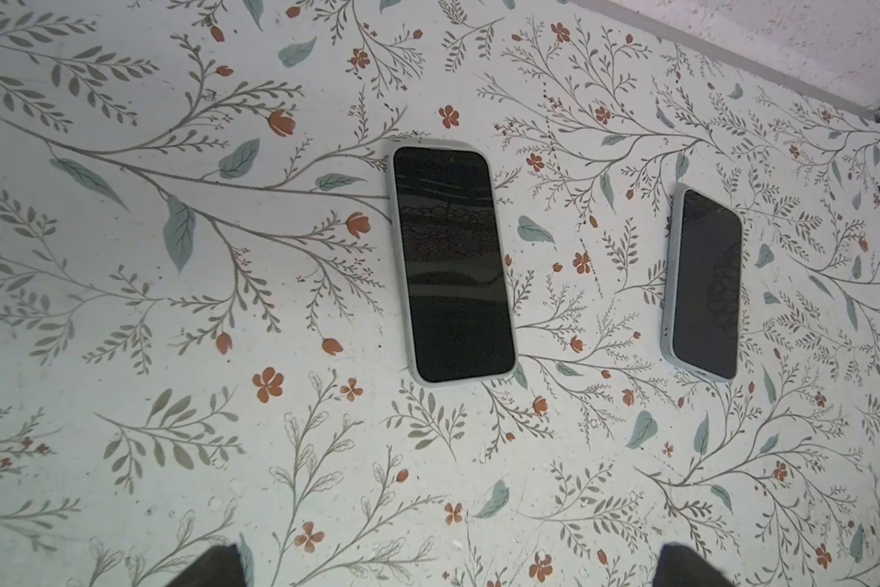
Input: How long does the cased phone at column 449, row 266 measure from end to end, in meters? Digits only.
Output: 0.149
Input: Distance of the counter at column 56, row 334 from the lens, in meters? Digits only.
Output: 0.217
